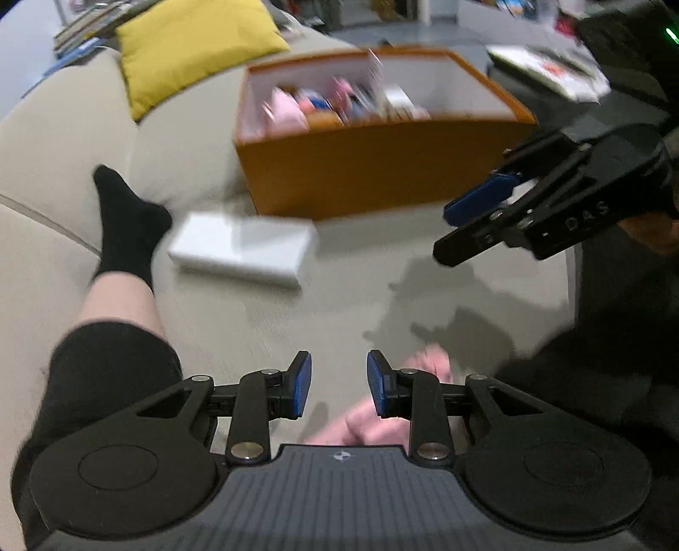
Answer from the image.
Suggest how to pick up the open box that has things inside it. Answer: Keep it level so nothing spills out.
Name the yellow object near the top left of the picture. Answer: a cushion
How far does the orange box at pixel (382, 170) lie from the point of view of this shot? Give it in centimeters. Answer: 28.1 centimetres
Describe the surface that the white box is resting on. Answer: It is resting on the seat of a light beige sofa.
